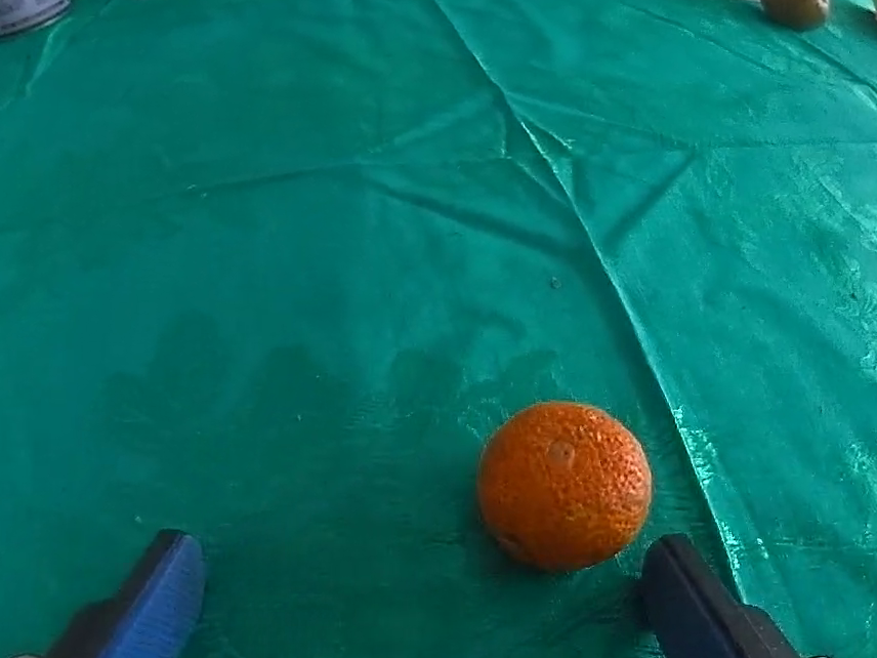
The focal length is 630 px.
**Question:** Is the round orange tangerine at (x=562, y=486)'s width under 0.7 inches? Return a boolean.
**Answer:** false

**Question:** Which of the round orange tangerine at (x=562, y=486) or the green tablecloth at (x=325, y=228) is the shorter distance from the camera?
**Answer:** the round orange tangerine

